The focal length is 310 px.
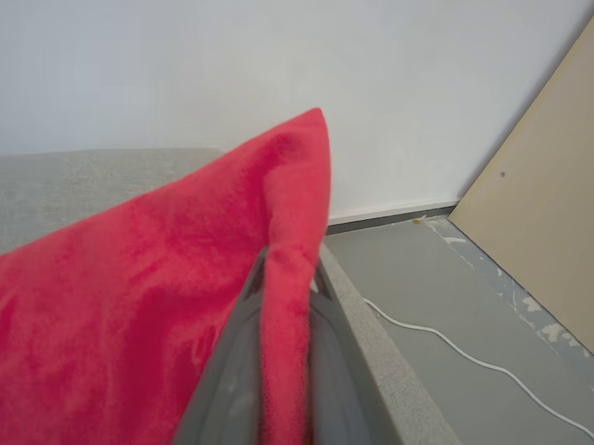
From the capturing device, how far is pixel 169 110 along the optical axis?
0.42 m

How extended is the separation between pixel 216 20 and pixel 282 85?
0.12 meters

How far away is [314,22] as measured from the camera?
1.378 feet

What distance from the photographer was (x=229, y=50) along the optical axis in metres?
0.41

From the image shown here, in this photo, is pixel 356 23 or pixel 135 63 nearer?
pixel 135 63

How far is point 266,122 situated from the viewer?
48.1 cm

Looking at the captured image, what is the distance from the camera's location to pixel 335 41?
442 mm

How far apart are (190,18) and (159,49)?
0.05 meters

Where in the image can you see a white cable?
[460, 351]

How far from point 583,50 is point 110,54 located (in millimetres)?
836

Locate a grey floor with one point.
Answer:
[447,296]

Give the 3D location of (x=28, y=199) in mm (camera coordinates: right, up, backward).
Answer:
(-210, 18, -235)

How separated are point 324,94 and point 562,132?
0.54m

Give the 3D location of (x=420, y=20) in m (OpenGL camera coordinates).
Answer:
(0.184, 0.300, -0.463)

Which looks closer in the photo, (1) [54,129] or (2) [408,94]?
(1) [54,129]

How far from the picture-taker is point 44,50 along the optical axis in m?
0.33

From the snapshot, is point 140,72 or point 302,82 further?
point 302,82

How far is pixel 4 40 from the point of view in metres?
0.31

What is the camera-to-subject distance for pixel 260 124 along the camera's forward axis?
0.48 meters
